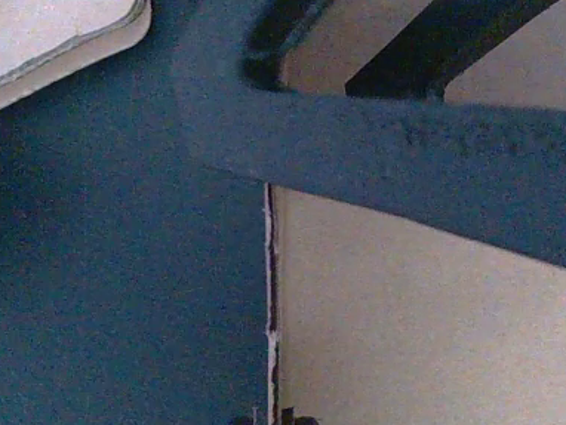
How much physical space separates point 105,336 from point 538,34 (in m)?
0.170

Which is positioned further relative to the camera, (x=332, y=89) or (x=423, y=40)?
(x=332, y=89)

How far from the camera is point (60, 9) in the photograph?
22.0 cm

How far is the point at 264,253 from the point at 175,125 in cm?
5.9

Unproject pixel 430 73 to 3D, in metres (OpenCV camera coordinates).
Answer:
(0.025, -0.023, 0.100)

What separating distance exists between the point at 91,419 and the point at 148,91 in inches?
4.66

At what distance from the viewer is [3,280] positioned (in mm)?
214

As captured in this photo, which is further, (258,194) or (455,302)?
(258,194)

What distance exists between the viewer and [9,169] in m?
0.225

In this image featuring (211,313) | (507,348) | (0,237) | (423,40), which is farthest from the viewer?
(0,237)

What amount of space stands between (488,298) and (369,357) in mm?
38

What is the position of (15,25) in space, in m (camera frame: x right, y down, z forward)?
(-0.103, -0.071, 0.224)

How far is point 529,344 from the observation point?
15.8 cm

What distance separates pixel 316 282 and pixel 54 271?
3.84 inches

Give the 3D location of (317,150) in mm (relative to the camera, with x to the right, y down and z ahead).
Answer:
(3, -6, 55)

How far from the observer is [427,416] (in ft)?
0.525

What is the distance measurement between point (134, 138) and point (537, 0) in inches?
6.08

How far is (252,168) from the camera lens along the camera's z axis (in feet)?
0.207

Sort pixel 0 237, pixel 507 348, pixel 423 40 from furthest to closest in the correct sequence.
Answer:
pixel 0 237 → pixel 507 348 → pixel 423 40

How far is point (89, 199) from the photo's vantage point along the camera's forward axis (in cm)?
21.2

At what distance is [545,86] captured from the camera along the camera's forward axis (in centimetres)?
17.8

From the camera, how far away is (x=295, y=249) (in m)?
0.186
